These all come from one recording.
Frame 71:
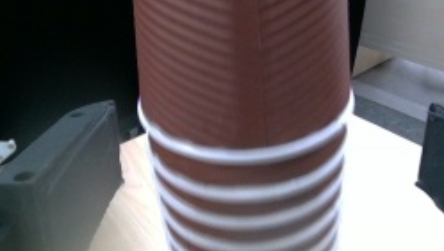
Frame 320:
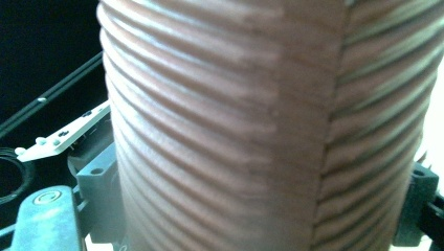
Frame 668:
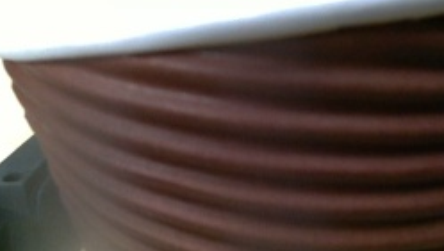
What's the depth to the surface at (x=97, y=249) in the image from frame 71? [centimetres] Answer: 45.9 cm
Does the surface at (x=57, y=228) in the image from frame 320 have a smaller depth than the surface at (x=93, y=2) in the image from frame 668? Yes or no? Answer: yes
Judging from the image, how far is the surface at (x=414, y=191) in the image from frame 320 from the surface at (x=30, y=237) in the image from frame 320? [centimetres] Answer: 10.2 cm
